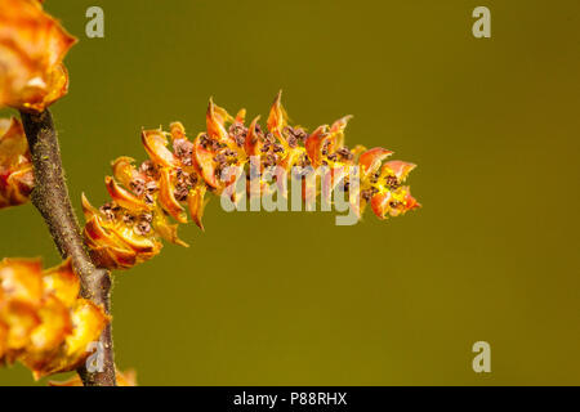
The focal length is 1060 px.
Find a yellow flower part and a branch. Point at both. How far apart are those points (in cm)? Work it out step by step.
Yellow flower part: pixel (204, 170), depth: about 4.5 cm
Branch: pixel (67, 231), depth: about 4.7 cm
Difference across the image: about 0.7 cm
Depth difference = 4.7 - 4.5 = 0.2 cm
Distance = sqrt(difference across the image^2 + depth difference^2) = sqrt(0.7^2 + 0.2^2) = 0.7 cm
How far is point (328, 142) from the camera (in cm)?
4.6
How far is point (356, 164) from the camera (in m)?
0.047
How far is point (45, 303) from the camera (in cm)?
4.2
